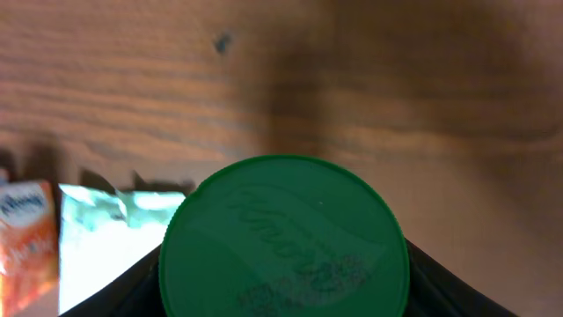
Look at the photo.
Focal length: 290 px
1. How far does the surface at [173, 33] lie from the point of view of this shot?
Approximately 20.3 centimeters
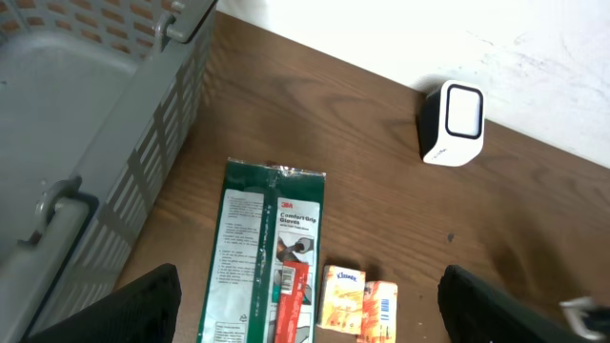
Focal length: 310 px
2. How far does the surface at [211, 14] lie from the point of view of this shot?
Approximately 28.3 centimeters
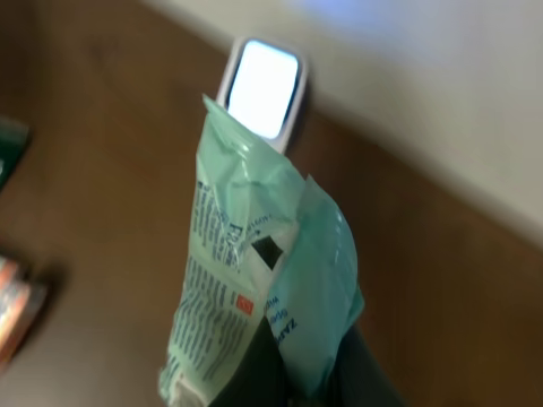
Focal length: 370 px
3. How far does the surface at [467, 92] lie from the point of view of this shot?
Approximately 38.3 centimeters
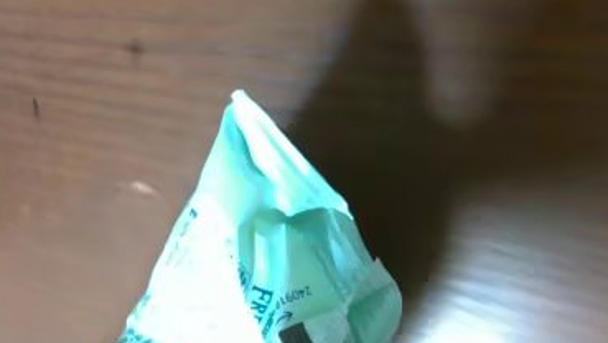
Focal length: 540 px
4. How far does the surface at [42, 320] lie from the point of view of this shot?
Approximately 17.1 centimeters
